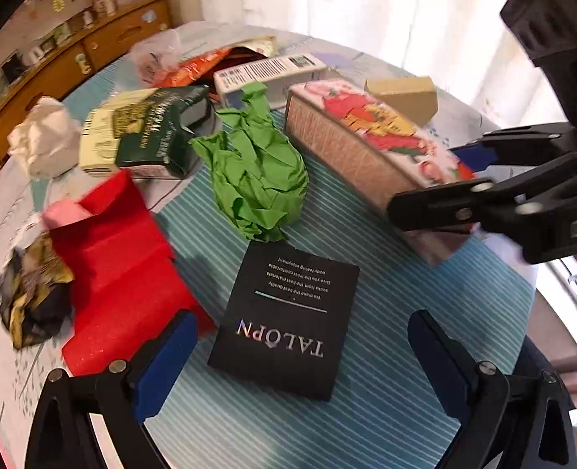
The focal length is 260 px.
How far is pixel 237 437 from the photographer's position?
9.5 cm

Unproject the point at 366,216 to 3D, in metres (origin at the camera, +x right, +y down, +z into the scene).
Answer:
(0.047, -0.011, 0.150)

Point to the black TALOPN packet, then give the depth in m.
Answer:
[287, 319], 0.117 m

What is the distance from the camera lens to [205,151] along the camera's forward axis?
14.1cm

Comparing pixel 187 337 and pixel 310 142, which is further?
pixel 310 142

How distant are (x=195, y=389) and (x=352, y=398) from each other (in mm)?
78

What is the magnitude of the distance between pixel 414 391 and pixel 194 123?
230 millimetres

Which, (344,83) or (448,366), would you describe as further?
(344,83)

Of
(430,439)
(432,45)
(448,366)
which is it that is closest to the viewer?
(448,366)

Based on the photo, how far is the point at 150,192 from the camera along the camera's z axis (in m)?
0.163

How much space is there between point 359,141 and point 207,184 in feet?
0.326

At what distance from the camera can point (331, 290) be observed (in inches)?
4.90

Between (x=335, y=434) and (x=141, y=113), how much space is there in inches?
8.81

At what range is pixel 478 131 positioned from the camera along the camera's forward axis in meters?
0.197

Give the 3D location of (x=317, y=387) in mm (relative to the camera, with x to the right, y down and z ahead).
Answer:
(13, 69, 101)

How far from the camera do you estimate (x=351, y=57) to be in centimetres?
25.3

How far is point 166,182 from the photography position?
16.6 cm

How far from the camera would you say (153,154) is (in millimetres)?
140
